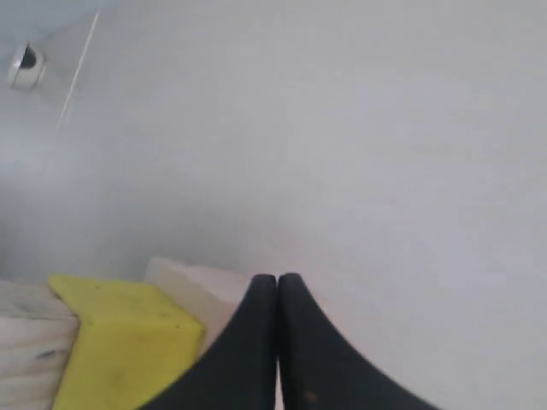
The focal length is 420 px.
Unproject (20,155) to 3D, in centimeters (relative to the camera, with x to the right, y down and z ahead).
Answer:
(-55.4, -7.4, 93.7)

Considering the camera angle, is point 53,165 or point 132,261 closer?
point 132,261

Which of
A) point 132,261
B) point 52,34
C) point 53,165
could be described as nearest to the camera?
point 132,261

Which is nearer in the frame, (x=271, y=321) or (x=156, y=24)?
(x=271, y=321)

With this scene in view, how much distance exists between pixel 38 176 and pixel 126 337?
70.8cm

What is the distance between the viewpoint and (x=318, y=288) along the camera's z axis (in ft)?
0.887

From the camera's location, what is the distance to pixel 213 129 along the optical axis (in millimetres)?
408

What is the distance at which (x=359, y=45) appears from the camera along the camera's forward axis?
29.9 cm

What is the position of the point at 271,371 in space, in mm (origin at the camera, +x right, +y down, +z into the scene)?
(0, 34, 79)

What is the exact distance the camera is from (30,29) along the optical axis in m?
1.059

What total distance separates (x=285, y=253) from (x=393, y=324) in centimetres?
9.3

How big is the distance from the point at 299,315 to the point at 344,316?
0.172 m

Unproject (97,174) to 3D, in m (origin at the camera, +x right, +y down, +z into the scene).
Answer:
(-0.239, -0.019, 0.583)

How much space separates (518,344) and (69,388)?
0.628 feet

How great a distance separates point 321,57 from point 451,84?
0.112m

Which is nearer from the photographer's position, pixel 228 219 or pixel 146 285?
pixel 146 285

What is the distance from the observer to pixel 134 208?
48.0 centimetres

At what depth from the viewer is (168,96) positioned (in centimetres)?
49.6

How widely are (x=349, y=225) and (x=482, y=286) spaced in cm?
8.5

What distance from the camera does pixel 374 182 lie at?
261 millimetres

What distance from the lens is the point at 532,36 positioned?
216 mm

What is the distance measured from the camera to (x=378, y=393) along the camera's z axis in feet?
0.210

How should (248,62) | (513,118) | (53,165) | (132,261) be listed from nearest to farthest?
(513,118)
(248,62)
(132,261)
(53,165)
